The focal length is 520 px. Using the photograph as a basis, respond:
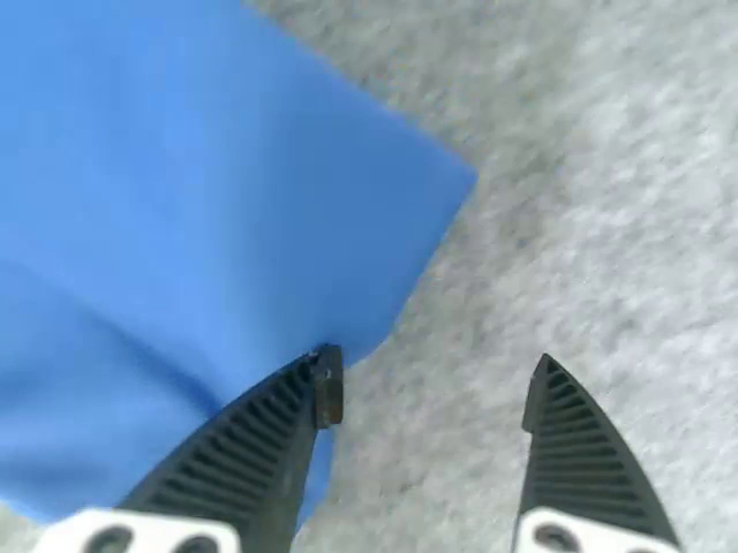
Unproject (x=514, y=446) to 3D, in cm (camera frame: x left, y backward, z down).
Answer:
(-4.1, -15.9, 5.2)

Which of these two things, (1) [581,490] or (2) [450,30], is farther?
(2) [450,30]

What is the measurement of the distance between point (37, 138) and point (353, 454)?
12.1cm

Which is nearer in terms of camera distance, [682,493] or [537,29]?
[537,29]

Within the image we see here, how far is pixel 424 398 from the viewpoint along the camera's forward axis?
0.16 metres

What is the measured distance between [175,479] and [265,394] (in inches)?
1.06

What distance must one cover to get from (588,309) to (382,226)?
2.55 inches

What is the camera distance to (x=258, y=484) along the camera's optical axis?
0.289ft

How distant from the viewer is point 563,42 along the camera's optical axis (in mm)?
130

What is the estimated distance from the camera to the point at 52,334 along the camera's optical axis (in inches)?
5.20

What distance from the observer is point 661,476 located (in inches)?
6.35

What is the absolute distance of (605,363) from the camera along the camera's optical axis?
152mm

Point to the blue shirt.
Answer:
(173, 219)

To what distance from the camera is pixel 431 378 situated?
154 millimetres

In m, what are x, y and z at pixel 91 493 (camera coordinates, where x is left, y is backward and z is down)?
(0.080, -0.144, 0.060)

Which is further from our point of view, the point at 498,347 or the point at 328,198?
the point at 498,347

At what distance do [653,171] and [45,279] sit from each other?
6.20 inches

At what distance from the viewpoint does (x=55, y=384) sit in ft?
0.44
